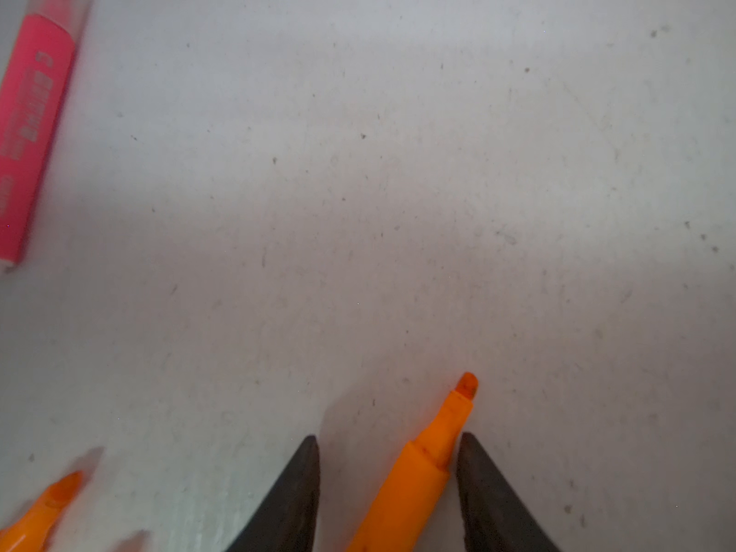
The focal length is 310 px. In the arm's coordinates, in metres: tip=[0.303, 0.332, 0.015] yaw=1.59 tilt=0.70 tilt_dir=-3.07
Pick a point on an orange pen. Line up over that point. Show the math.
Orange pen: at (418, 482)
Going straight down, the gripper lands at: (389, 445)
Error right in the image ≈ 0.010 m
Error up in the image ≈ -0.006 m
Image right, in the arm's axes = (cos(yaw), sin(yaw)) = (cos(1.59), sin(1.59)) = (-0.019, 1.000)
Image up, in the arm's axes = (-sin(yaw), cos(yaw)) = (-1.000, -0.019)
Move = error right * image right + error up * image up = 0.010 * (-0.019, 1.000) + (-0.006) * (-1.000, -0.019) = (0.006, 0.010) m
Goal = tip + move = (0.303, 0.332) + (0.006, 0.010) = (0.309, 0.342) m
Distance to move = sqrt(0.006^2 + 0.010^2) = 0.012 m
Lined up to begin with (within 0.02 m)? 0.012 < 0.02, so yes
